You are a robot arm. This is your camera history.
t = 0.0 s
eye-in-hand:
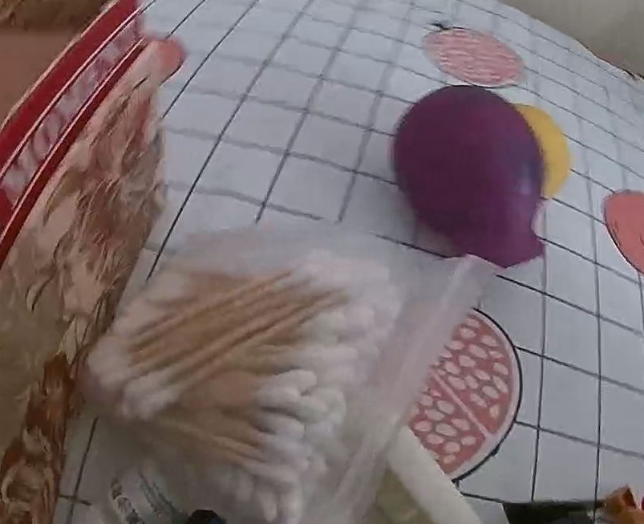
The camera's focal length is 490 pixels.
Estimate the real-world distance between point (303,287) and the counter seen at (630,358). Approx. 15 cm
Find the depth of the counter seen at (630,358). Approx. 18 cm
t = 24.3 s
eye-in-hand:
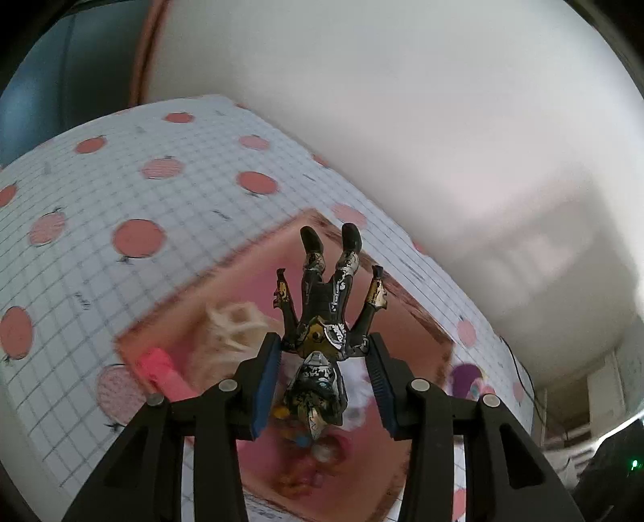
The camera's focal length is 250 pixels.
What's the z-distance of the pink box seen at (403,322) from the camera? Approx. 27 cm
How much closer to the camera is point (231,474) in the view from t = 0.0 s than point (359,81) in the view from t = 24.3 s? 31 cm
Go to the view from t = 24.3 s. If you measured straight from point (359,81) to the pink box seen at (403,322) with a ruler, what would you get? Approx. 51 cm
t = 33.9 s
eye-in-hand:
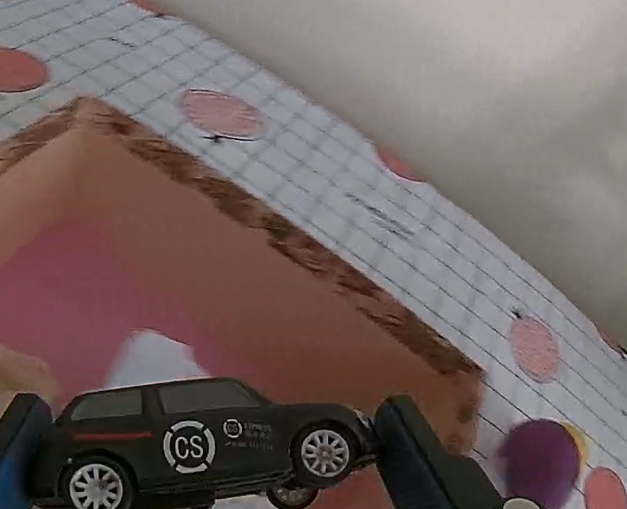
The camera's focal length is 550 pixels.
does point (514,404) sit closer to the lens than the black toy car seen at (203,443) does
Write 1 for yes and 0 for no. 0
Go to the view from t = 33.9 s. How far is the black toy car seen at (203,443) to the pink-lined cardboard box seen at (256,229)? Approx. 16 cm
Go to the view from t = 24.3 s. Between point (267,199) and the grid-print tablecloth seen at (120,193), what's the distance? Approx. 23 cm
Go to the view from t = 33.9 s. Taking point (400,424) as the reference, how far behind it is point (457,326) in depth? Approx. 30 cm
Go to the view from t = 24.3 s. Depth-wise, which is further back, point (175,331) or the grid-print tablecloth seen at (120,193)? The grid-print tablecloth seen at (120,193)
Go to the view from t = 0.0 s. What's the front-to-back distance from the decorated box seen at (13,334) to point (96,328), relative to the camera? Approx. 5 cm
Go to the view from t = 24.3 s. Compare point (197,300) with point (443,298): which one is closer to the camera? Point (197,300)
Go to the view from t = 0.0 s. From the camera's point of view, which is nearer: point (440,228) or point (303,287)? Point (303,287)
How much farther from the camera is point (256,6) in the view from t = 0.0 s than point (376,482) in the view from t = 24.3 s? 12 cm
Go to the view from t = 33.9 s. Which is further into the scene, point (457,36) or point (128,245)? Point (457,36)
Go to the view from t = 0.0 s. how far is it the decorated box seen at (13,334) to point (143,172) Approx. 7 cm
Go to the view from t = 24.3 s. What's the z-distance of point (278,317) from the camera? Approx. 27 cm
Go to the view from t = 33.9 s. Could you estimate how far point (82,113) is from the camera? Approx. 23 cm
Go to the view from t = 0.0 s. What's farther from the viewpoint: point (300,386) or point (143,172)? Point (143,172)
